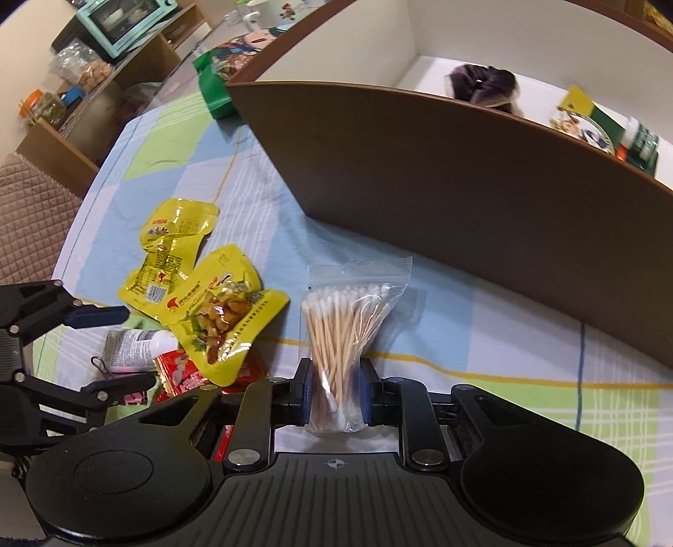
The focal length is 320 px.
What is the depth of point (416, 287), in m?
0.182
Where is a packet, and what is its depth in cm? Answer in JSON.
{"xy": [349, 298], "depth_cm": 14.4}
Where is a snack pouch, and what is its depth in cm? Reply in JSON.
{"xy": [173, 230], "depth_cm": 24.3}
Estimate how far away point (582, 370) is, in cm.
13.5
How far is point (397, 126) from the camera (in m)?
0.097
